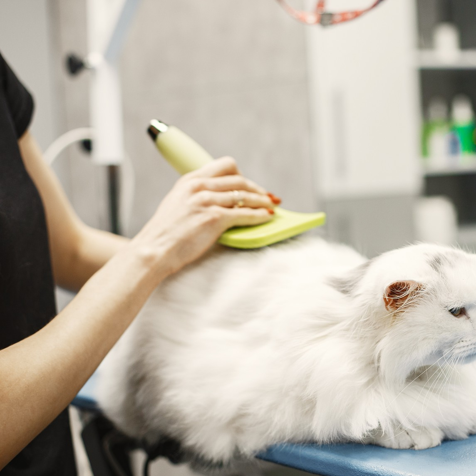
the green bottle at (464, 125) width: 0.07 meters
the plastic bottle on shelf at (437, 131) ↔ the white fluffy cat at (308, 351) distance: 1.85 meters
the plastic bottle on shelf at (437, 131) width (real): 0.08 meters
